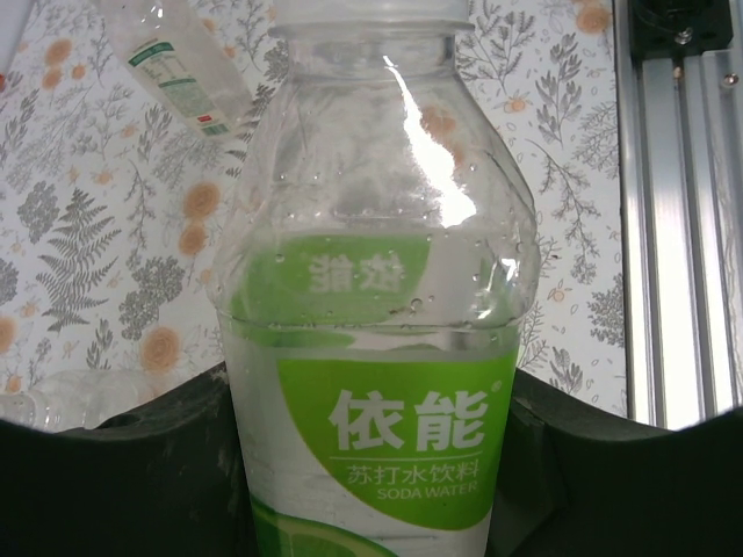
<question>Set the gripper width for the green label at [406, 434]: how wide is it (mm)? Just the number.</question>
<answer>35</answer>
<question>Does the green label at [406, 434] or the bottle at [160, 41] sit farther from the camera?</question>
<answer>bottle</answer>
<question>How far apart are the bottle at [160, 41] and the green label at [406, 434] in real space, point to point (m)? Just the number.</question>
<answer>0.380</answer>
